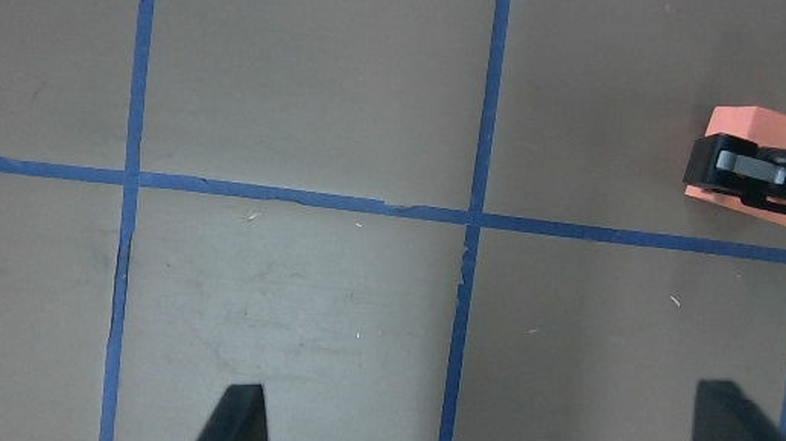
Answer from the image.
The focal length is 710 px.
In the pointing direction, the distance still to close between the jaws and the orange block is 28.6 cm.
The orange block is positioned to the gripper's right.
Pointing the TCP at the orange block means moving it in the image up.
